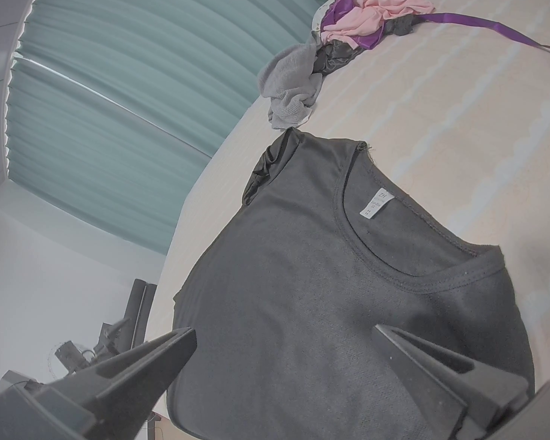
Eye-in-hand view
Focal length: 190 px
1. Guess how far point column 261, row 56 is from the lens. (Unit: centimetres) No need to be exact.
Approx. 120 centimetres.
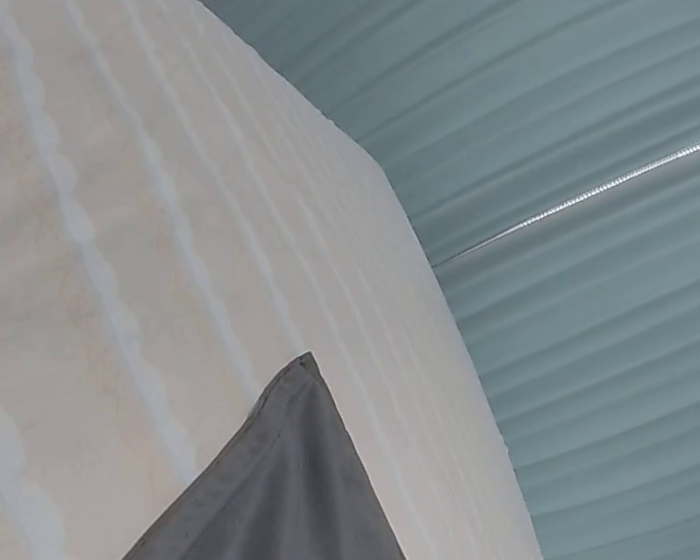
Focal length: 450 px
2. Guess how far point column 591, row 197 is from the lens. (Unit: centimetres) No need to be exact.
Approx. 152 centimetres.
